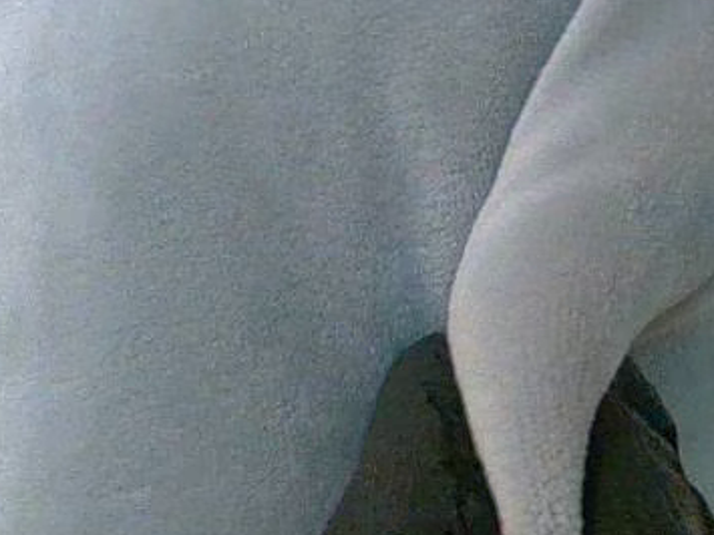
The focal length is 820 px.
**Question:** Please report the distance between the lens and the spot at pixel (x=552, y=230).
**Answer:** about 8 cm

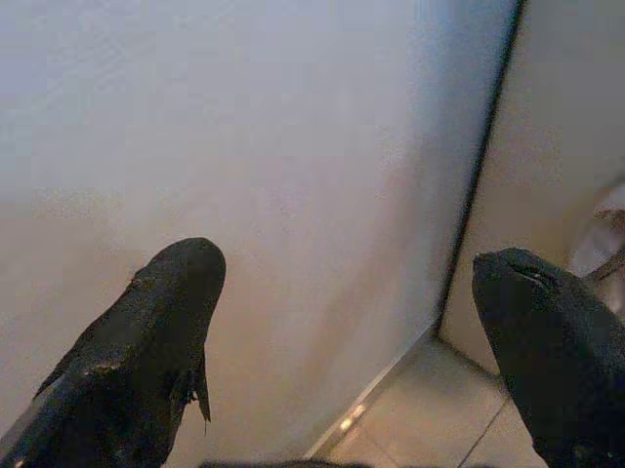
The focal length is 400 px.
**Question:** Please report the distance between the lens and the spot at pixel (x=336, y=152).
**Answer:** about 28 cm

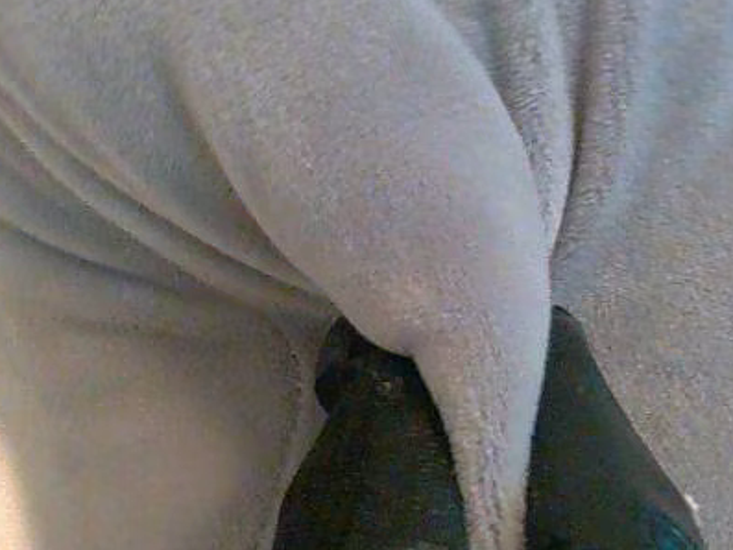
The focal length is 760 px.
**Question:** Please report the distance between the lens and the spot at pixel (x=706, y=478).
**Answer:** about 9 cm

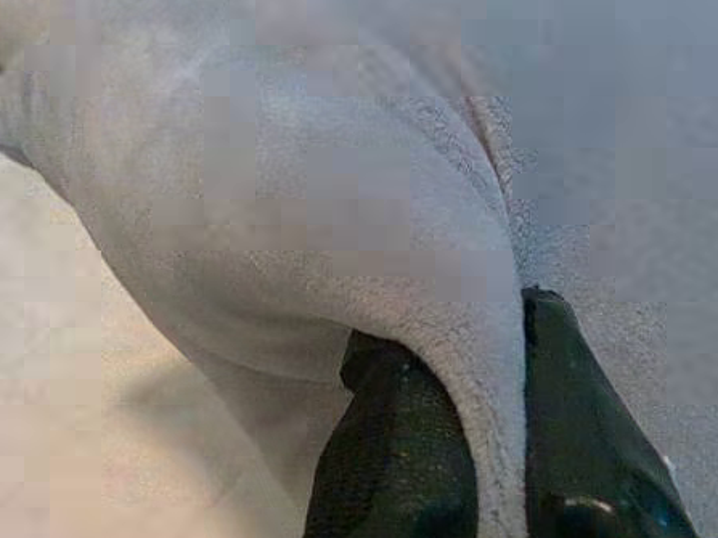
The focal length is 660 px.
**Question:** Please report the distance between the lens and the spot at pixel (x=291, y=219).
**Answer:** about 8 cm

